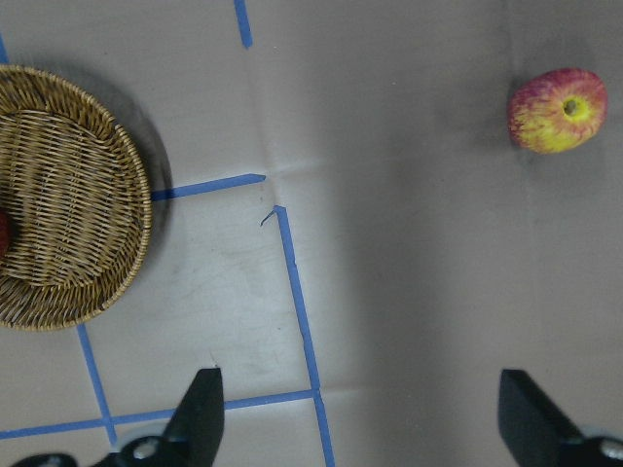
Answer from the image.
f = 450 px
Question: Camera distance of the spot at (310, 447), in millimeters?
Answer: About 496 mm.

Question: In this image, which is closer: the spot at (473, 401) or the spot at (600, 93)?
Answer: The spot at (600, 93).

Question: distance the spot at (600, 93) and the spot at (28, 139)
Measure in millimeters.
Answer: About 517 mm.

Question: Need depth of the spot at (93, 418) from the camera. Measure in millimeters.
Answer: About 502 mm.

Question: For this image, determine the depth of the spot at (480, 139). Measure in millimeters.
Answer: About 430 mm.

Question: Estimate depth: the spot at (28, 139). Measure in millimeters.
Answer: About 440 mm.

